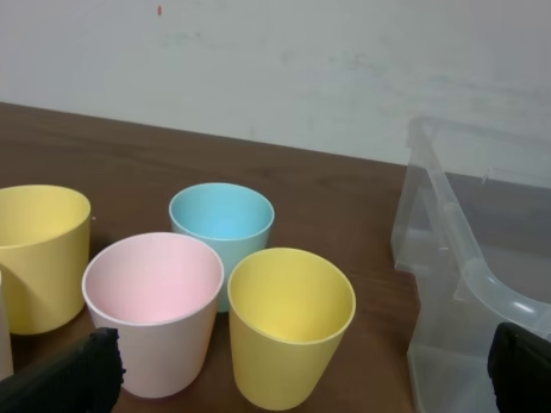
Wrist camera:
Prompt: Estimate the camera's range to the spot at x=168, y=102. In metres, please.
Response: Around 0.590m.

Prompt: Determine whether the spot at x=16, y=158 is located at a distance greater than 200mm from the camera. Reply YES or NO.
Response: YES

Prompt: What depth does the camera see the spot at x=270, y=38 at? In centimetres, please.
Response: That's 52.6cm.

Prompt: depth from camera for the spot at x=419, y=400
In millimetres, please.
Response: 259mm or so.

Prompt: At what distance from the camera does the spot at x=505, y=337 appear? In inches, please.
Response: Depth: 3.4in.

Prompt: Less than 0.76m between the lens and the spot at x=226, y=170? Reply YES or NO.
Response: YES

